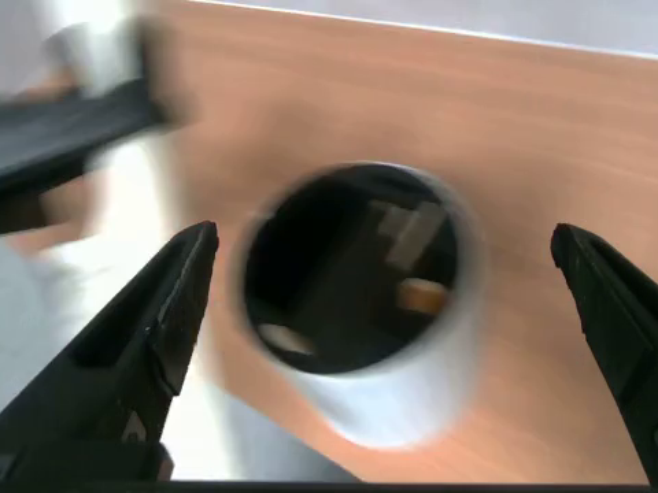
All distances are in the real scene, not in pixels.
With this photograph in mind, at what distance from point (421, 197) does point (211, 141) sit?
488 millimetres

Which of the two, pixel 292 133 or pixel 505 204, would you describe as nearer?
pixel 505 204

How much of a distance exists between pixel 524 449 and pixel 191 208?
0.481 meters

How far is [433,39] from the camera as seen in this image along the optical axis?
0.680 meters

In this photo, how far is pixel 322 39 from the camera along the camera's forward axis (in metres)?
0.759

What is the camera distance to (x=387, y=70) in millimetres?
667

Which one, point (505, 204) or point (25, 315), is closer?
point (505, 204)

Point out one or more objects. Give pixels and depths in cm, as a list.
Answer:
- holder (396,403): 27.4 cm

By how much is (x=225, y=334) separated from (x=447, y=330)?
12.26 inches

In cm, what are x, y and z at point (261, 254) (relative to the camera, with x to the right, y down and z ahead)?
(-4.3, 0.5, 28.7)

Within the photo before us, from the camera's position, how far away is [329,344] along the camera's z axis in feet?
0.789

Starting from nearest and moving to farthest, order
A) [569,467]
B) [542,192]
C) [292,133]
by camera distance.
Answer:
1. [569,467]
2. [542,192]
3. [292,133]

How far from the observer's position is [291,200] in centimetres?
29.9

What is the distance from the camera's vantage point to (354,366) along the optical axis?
0.230 m

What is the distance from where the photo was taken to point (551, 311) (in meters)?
0.410

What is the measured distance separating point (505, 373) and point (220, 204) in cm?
40.6

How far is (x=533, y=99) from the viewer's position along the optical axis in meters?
0.558

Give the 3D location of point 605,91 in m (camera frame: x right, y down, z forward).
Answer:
(0.345, -0.195, 0.535)
